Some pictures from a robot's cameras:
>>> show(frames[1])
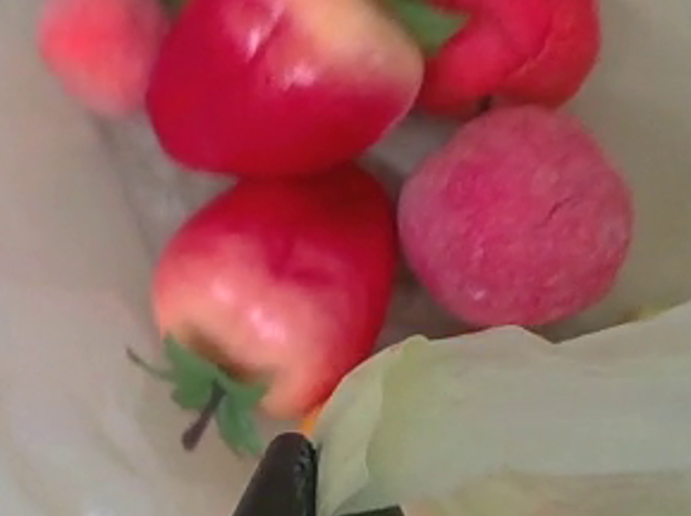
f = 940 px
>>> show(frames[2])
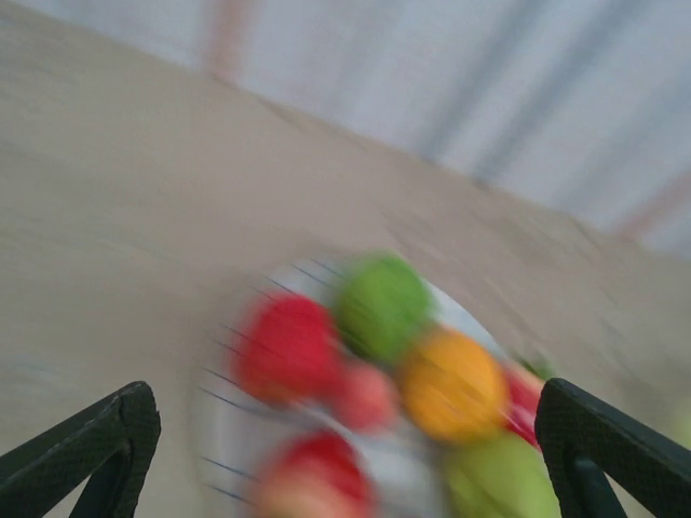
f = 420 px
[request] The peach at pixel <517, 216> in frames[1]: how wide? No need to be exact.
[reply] 6 centimetres
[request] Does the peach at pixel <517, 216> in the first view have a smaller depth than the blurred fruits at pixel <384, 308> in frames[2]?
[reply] yes
